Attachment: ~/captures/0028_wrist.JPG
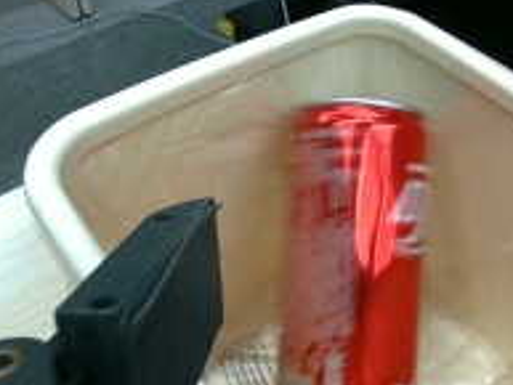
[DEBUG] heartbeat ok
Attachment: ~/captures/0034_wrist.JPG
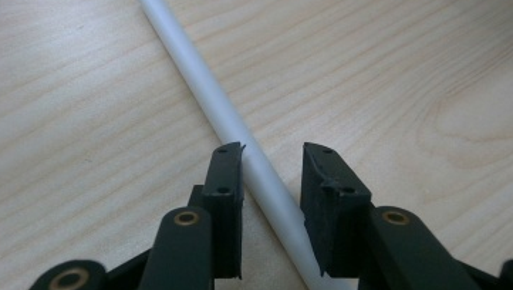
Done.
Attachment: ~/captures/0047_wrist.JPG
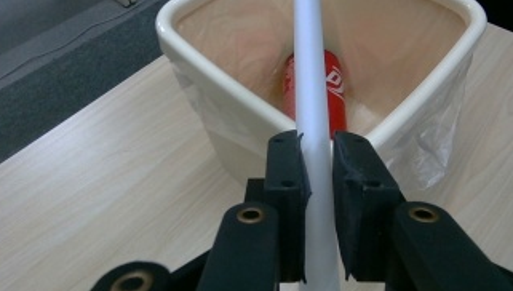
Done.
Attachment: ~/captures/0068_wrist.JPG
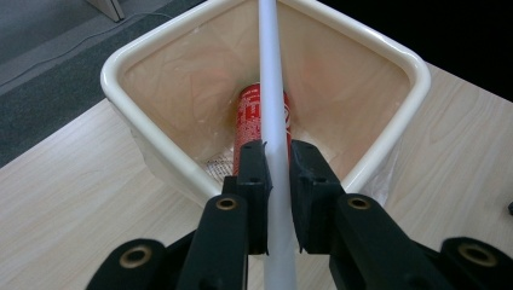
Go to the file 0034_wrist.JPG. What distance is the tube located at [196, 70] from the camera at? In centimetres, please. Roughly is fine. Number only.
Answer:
13
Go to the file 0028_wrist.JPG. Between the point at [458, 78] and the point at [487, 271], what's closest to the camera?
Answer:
point at [458, 78]
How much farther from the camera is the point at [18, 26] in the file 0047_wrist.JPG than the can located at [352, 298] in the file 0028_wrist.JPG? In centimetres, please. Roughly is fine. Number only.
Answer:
138
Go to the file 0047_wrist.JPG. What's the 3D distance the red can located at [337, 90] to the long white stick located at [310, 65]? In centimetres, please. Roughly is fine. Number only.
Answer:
19
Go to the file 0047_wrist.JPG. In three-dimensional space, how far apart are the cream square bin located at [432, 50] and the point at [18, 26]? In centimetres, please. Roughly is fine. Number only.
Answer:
181
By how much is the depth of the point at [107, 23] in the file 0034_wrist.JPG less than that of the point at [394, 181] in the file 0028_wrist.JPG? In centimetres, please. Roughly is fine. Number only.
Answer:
5
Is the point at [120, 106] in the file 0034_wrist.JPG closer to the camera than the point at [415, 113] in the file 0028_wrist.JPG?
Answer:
yes
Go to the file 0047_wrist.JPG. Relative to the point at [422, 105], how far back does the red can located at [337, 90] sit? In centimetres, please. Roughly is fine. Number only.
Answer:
13
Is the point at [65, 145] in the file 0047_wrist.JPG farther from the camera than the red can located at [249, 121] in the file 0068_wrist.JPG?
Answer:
yes
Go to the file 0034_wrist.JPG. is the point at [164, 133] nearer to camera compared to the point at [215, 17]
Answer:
yes
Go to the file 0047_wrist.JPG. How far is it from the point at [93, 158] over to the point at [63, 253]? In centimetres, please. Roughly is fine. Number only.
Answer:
9
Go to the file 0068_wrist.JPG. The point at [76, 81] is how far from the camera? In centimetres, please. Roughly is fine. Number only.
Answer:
120
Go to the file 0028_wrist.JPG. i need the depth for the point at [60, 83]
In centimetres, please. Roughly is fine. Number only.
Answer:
145
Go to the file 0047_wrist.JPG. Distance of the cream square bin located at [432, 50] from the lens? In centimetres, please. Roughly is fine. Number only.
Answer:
24
